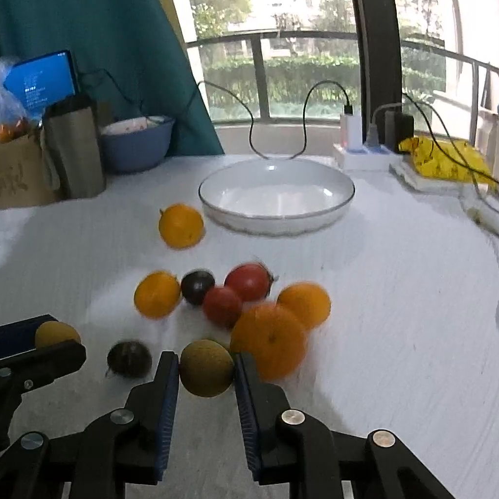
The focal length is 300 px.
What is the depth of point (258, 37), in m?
1.41
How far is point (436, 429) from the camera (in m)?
0.12
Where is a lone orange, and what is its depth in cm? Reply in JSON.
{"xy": [181, 225], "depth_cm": 27.5}
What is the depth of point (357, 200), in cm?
32.3
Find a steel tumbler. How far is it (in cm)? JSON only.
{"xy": [75, 149], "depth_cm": 39.1}
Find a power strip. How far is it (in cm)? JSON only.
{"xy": [364, 156], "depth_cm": 38.7}
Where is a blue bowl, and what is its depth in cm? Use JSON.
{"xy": [137, 141], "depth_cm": 45.0}
